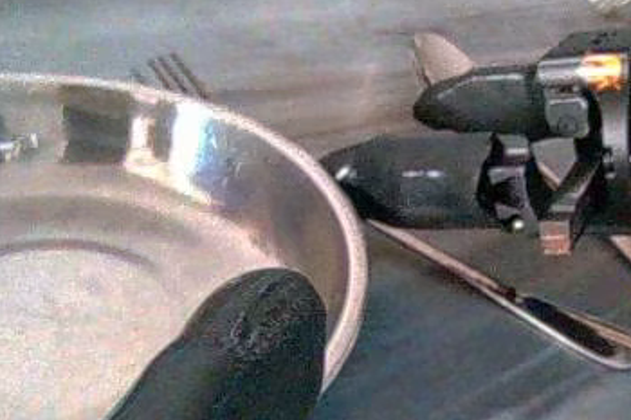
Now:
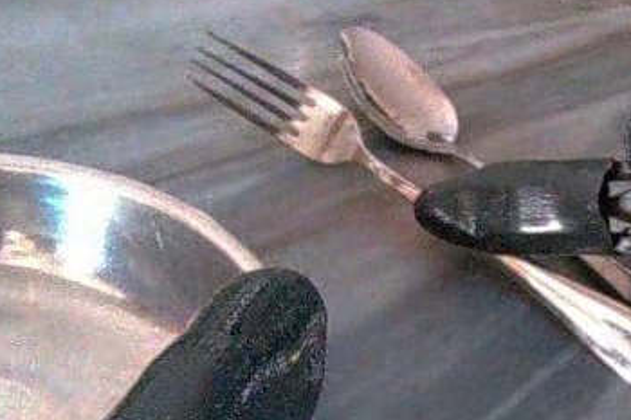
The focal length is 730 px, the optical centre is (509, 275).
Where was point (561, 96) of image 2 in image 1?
hidden
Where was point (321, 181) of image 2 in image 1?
hidden
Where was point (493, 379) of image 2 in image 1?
[528, 334]
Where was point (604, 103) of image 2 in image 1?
out of view
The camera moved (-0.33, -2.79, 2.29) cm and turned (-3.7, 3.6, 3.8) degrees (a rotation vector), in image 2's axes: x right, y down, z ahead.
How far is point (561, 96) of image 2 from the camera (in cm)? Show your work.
Match in image 1: hidden, so can't triangulate
Estimated depth: about 37.3 cm
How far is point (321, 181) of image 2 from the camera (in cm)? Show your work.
Match in image 1: hidden, so can't triangulate
Estimated depth: about 27.2 cm
